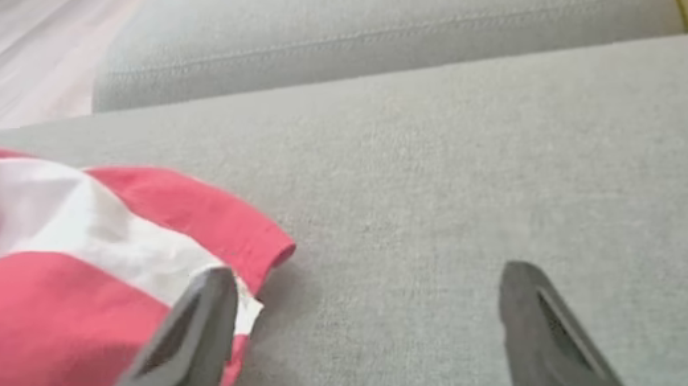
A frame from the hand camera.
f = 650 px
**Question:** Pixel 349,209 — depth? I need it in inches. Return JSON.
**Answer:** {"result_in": 10.7}

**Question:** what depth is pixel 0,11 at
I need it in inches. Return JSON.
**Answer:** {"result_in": 94.8}

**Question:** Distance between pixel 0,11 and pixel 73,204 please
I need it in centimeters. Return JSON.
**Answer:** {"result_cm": 258.0}

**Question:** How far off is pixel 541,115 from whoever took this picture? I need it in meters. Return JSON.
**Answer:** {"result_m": 0.306}

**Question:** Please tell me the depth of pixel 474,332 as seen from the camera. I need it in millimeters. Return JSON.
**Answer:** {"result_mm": 204}

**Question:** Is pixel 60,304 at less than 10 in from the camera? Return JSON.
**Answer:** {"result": true}

